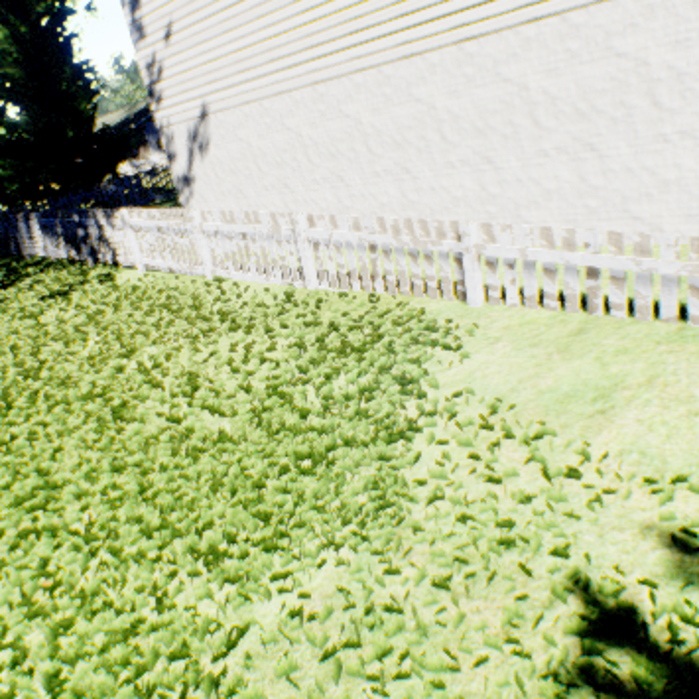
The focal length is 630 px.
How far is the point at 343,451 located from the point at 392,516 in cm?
73

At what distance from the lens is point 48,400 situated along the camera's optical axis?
6.53 m

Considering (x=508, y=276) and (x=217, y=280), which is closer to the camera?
(x=508, y=276)

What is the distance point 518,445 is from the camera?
14.4 ft

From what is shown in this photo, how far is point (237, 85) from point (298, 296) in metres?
4.38

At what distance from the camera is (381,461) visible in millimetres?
4371

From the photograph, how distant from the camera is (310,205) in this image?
34.0 feet

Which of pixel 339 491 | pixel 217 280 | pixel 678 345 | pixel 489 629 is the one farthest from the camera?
pixel 217 280

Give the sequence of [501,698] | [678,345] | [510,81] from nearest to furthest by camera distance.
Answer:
[501,698]
[678,345]
[510,81]

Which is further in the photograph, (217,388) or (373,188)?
(373,188)

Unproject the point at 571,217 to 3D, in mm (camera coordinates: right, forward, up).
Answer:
(2615, 7653, 1602)

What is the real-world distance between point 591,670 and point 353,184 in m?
7.77

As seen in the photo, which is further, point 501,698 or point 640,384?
point 640,384

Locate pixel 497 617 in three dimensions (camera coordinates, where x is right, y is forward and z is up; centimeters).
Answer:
(69, 325, -127)

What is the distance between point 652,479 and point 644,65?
4.62 metres

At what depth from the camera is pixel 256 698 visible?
2.99m

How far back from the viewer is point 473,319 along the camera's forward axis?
634 cm

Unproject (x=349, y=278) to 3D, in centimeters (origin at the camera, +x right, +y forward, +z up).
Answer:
(-3, 864, 100)

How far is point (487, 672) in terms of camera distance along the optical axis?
9.82ft

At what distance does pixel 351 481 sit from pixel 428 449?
601 mm

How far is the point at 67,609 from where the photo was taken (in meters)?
3.68

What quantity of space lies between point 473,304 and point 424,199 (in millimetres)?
2775

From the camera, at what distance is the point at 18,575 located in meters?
3.95
